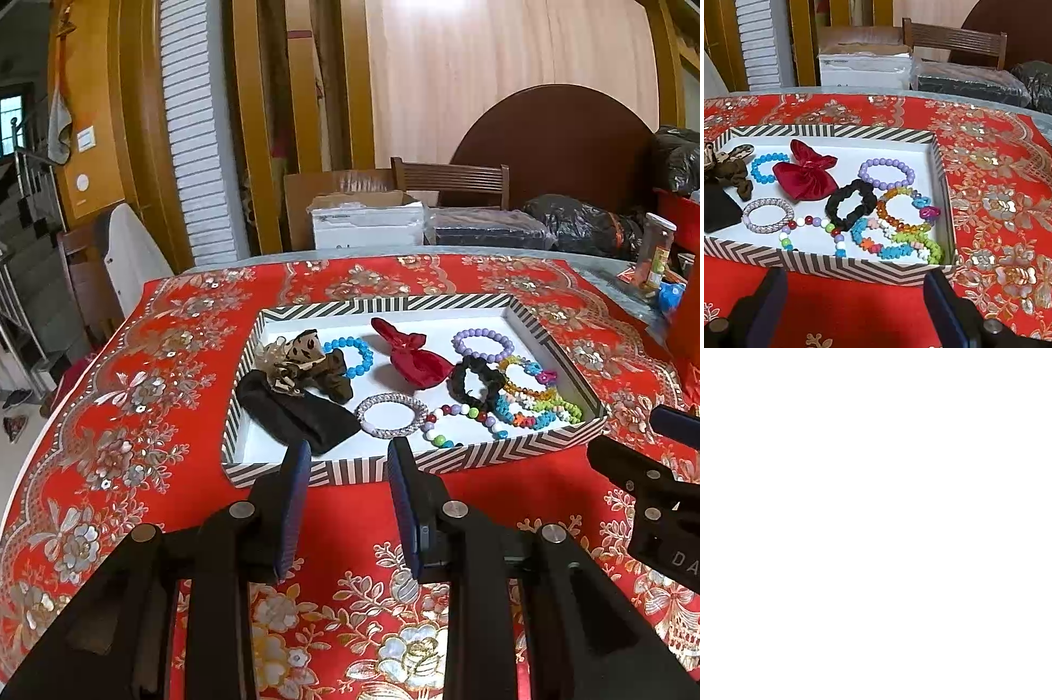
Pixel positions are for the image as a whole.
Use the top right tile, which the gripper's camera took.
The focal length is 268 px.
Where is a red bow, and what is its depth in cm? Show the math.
Pixel: (804, 175)
Opposite edges: (779, 162), (836, 189)
Apparent size = sqrt((836 - 779)^2 + (189 - 162)^2) = 63 px
Real size: about 7.3 cm
Depth = focal length * real size / apparent size = 268 * 7.3 / 63 = 31.1 cm
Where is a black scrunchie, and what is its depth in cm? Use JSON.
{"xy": [850, 204], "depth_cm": 30.5}
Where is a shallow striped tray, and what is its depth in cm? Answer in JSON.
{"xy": [795, 258], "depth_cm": 21.8}
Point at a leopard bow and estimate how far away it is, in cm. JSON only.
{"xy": [721, 167], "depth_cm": 29.4}
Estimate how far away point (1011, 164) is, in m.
0.363
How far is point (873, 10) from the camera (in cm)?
83.7
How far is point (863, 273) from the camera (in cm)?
21.7
